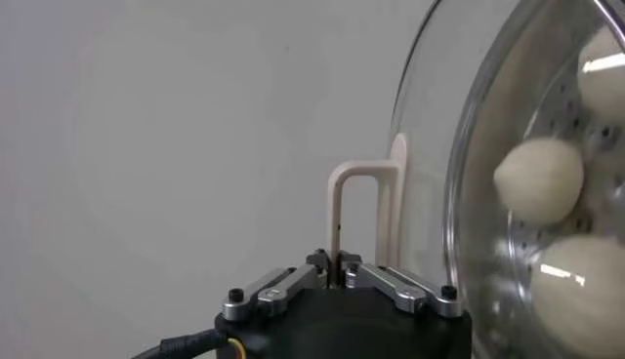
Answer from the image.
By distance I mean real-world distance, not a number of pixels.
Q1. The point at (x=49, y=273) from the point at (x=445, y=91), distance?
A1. approximately 78.3 cm

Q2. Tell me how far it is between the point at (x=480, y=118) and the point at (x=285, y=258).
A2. approximately 37.9 cm

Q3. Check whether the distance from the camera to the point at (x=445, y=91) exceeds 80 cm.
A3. no

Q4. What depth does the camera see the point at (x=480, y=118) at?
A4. approximately 33.1 cm

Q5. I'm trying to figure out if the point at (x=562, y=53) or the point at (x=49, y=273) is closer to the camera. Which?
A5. the point at (x=562, y=53)

